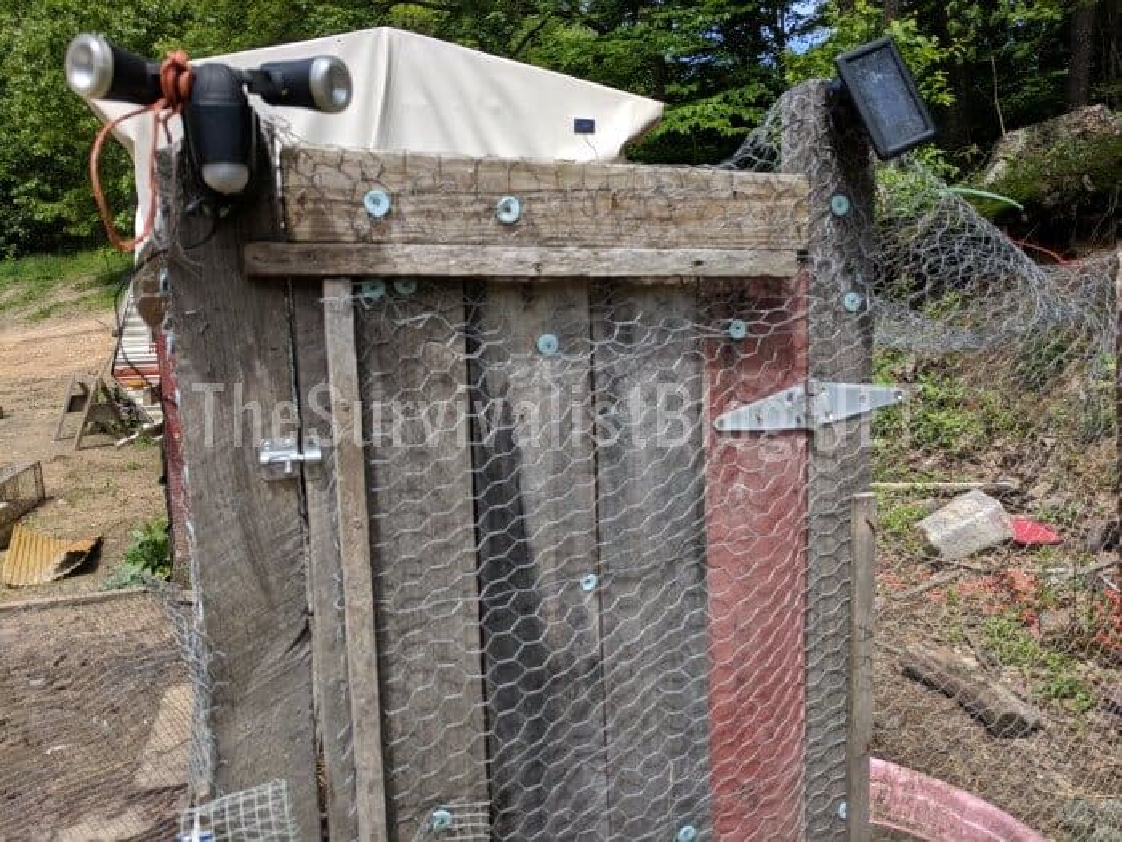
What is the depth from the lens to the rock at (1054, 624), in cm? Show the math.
Edge pixels: (1037, 622), (1072, 622)
True span across the line of sight ≈ 15.6 cm
Apparent span = 1072 − 1037 = 35 px
Focal length ≈ 860 px
Depth = focal length × true span / apparent span = 860 × 15.6 / 35 = 383.3 cm
